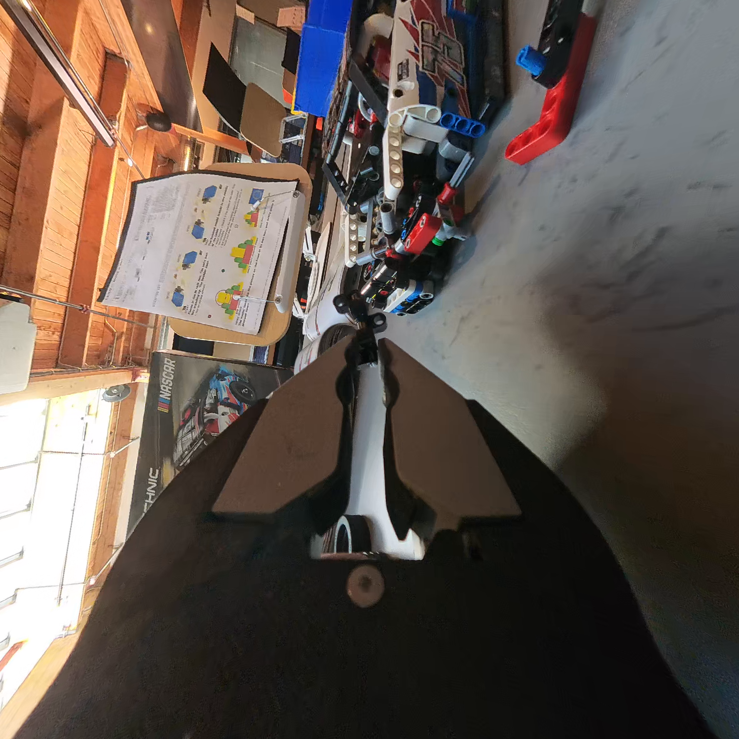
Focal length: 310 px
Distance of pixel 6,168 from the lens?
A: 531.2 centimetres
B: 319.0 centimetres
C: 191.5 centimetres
B
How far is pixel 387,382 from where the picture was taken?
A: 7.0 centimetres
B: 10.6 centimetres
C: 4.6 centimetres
B
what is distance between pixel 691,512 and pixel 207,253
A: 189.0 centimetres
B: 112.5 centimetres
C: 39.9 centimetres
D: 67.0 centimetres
D
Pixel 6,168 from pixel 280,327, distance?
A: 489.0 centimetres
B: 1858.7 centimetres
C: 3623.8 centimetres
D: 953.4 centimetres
A
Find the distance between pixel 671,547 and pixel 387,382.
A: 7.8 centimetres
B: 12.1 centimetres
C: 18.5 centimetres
A
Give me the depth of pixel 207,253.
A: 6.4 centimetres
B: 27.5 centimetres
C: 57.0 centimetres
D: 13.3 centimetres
C
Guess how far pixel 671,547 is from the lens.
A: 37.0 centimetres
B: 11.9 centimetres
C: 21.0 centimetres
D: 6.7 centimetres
D
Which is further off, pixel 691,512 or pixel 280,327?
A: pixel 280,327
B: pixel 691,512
A
